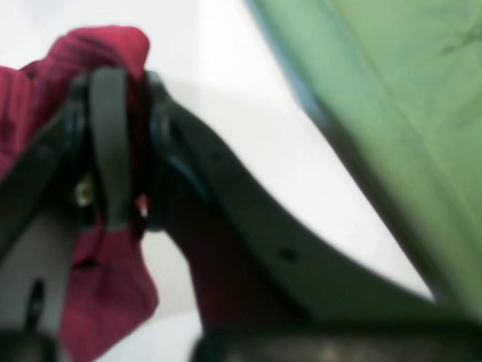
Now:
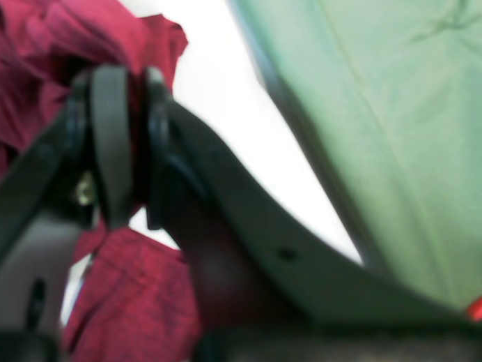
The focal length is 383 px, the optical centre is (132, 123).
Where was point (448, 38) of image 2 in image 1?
[478, 48]
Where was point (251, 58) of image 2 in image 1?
[288, 81]
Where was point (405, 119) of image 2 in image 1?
[440, 128]
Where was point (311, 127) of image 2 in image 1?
[351, 141]
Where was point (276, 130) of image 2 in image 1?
[319, 146]
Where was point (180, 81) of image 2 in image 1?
[225, 106]
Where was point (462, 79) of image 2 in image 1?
out of view
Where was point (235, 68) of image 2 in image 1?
[275, 91]
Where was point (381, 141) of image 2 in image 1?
[419, 150]
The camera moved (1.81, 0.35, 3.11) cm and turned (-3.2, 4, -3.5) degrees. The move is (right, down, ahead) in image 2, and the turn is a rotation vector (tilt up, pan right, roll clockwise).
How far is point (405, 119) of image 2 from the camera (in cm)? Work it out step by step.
In image 1: (440, 128)
Lens distortion: small
With the camera's turn undone = (440, 128) rotated by (3.2, -4, 3.5) degrees = (398, 124)
Shift in x = 398 - 405 = -7 px, too small to triangulate
Estimated depth ~ 24.4 cm
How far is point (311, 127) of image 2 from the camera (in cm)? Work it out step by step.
In image 1: (351, 141)
Lens distortion: small
With the camera's turn undone = (351, 141) rotated by (3.2, -4, 3.5) degrees = (316, 131)
Shift in x = 316 - 311 = 5 px, too small to triangulate
Estimated depth ~ 23.7 cm
